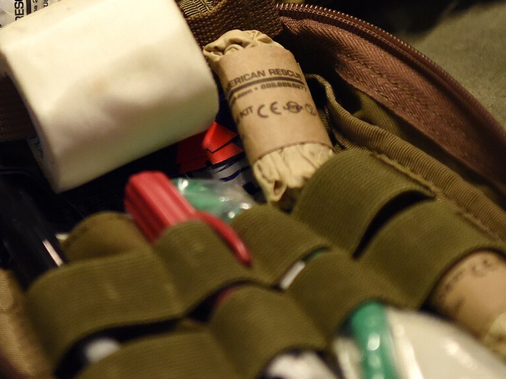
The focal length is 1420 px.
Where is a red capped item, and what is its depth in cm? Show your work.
Location: (171, 211)
Edge pixels: (126, 187), (249, 252)
Span in the image = √((249 − 126)² + (252 − 187)²) = 139 px
Physical span ≈ 3.5 cm
Distance = focal length × physical span / span in the image = 1420 × 3.5 / 139 = 35.8 cm
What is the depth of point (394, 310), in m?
0.333
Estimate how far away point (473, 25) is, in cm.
46.6
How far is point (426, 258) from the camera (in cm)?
33.7
